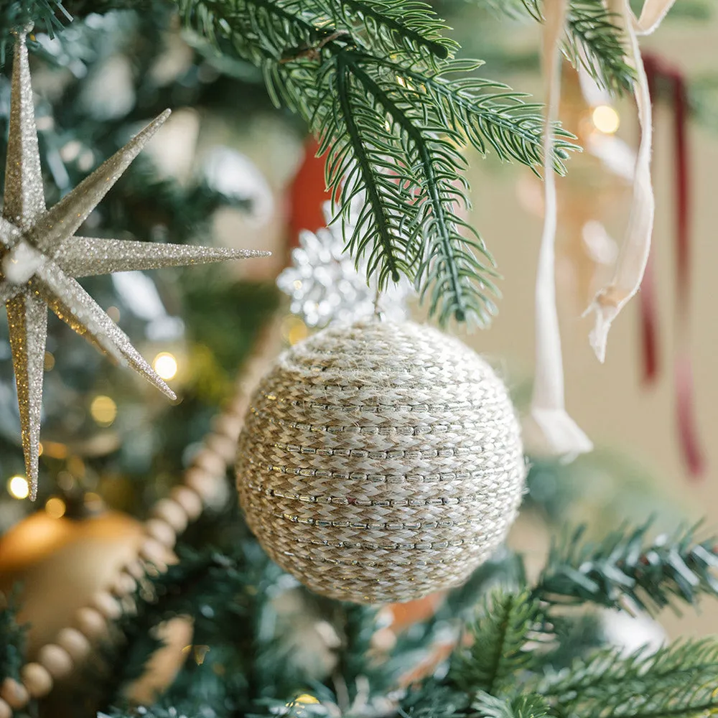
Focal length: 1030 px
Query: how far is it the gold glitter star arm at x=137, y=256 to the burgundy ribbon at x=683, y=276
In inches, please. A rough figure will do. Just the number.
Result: 10
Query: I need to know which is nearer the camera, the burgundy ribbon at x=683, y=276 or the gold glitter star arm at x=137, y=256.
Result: gold glitter star arm
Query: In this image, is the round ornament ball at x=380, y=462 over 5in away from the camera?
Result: yes
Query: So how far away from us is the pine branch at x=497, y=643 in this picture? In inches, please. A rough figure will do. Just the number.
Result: 12
